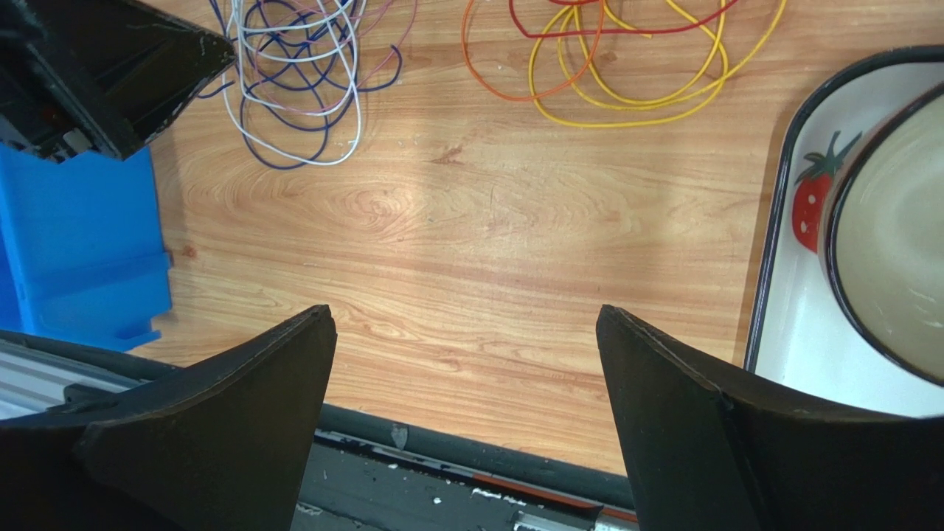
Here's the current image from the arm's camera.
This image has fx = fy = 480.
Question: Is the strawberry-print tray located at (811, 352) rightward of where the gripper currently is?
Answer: yes

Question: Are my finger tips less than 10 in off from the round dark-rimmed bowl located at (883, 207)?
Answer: yes

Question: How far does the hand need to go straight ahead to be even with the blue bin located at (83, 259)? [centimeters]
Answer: about 14.9 cm

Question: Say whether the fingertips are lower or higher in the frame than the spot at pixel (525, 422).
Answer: higher

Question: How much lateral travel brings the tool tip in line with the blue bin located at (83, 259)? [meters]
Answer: left by 0.292 m

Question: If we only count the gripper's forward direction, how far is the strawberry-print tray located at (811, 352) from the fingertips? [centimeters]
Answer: about 4.4 cm

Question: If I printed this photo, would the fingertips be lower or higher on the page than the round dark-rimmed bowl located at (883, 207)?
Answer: lower

